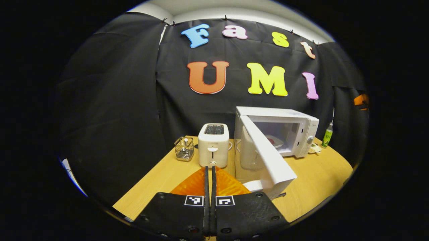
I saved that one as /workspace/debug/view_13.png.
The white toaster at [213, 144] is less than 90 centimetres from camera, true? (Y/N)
Y
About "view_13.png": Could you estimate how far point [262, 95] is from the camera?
About 70.3 centimetres
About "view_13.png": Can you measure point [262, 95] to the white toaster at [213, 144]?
About 58.2 centimetres
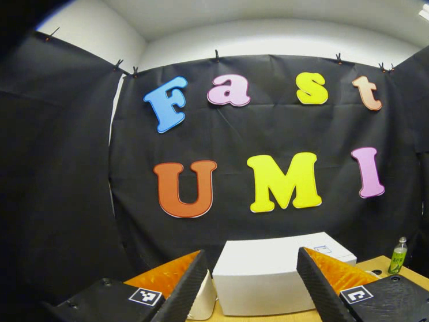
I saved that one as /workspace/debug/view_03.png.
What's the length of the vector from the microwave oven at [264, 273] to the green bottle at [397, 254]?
About 51.1 centimetres
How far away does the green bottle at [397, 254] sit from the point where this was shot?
About 30.9 centimetres
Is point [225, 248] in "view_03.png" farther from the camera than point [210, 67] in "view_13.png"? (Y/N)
N
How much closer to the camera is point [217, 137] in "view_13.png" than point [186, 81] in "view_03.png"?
55.1 centimetres
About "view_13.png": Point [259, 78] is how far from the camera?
About 67.6 centimetres
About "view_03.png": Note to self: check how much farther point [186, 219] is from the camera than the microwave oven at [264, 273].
About 43.0 centimetres
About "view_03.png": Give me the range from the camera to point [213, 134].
About 85.1 centimetres
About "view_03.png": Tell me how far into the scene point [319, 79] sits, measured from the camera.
About 81.2 centimetres
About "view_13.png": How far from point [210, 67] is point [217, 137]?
About 59.1 centimetres
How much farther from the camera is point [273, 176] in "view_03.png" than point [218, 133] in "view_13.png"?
36.0 centimetres
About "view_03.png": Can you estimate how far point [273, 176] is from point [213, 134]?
About 35.0 centimetres
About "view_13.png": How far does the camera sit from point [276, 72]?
About 65.1 centimetres
